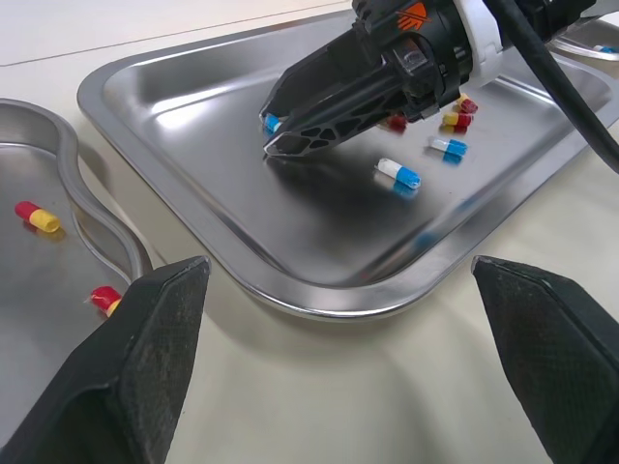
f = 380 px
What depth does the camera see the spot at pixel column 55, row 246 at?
~14.4 centimetres
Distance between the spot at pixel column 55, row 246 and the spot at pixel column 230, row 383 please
~8.8 centimetres
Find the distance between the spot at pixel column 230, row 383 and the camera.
~11.7 centimetres
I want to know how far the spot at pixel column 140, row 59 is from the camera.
~21.3 centimetres
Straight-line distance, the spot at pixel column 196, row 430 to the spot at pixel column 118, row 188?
~11.5 centimetres
